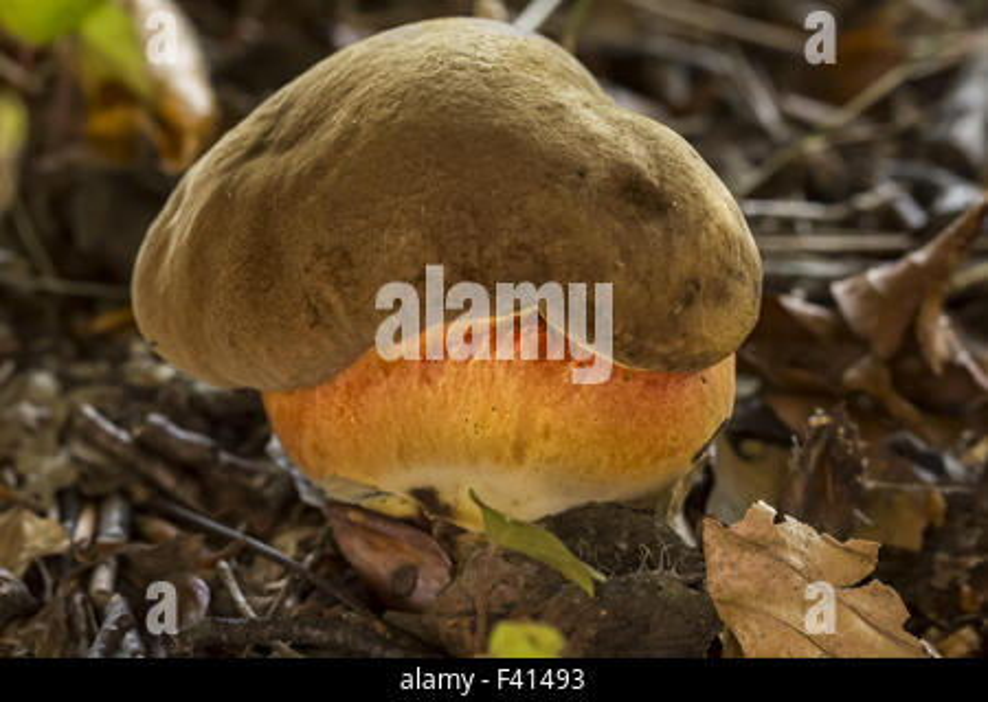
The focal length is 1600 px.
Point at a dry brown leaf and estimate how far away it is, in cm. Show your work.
Location: (782, 582)
Edges: (703, 547), (923, 648)
Size in pixels = sqrt((923 - 703)^2 + (648 - 547)^2) = 242 px
True size ≈ 4.3 cm
Depth = focal length * true size / size in pixels = 1600 * 4.3 / 242 = 28.4 cm
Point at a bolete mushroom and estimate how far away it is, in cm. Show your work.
Location: (481, 216)
Edges: (161, 216), (749, 330)
Size in pixels = sqrt((749 - 161)^2 + (330 - 216)^2) = 599 px
True size ≈ 10.7 cm
Depth = focal length * true size / size in pixels = 1600 * 10.7 / 599 = 28.6 cm
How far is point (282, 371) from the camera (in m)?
0.29
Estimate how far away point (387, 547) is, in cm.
31.5
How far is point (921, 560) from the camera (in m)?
0.34
